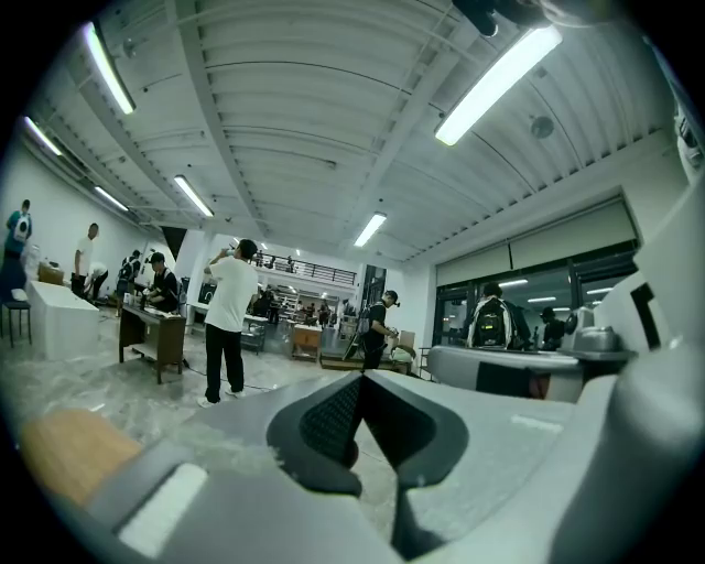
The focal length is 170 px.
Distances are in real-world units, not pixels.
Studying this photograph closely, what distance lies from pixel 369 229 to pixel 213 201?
3.141 m

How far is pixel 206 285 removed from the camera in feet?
10.510

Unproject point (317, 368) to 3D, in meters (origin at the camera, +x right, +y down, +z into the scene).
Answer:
(-0.792, 1.626, 3.023)

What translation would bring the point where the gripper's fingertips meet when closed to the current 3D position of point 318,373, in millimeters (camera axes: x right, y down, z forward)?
(-719, 1546, 2655)

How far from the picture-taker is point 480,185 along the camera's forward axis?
1.578 metres

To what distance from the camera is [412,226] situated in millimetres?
2782

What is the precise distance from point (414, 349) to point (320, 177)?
3662mm

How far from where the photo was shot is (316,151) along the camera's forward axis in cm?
153.8

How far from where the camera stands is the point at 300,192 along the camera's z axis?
2.258 meters

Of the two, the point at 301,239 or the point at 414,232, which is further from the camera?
the point at 301,239

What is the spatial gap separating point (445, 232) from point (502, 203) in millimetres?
1142

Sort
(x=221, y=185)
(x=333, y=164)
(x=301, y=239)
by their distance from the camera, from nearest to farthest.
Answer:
(x=333, y=164), (x=221, y=185), (x=301, y=239)

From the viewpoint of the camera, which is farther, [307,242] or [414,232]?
[307,242]

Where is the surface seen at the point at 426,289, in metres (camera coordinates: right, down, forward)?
(1.475, 0.071, 3.421)

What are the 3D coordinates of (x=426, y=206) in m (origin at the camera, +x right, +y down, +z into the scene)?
(1.009, -1.169, 2.209)

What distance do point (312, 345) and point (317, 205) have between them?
107.43 inches

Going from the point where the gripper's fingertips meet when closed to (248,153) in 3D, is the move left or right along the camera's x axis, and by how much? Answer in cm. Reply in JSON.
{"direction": "left", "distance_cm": 136.2}

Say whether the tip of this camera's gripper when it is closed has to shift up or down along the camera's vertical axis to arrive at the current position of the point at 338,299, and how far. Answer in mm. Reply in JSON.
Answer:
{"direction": "down", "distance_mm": 404}

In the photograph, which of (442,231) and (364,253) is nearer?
(442,231)

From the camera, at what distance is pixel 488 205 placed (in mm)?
1845

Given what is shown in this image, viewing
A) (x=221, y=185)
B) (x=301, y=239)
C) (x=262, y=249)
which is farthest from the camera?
(x=262, y=249)

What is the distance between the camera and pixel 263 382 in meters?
1.936

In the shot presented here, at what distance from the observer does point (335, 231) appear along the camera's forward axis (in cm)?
339.5

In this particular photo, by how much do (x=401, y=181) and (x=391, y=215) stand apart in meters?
0.756

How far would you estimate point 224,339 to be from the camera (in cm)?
126.5

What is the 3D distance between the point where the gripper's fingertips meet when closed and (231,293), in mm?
1667

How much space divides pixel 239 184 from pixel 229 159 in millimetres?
473
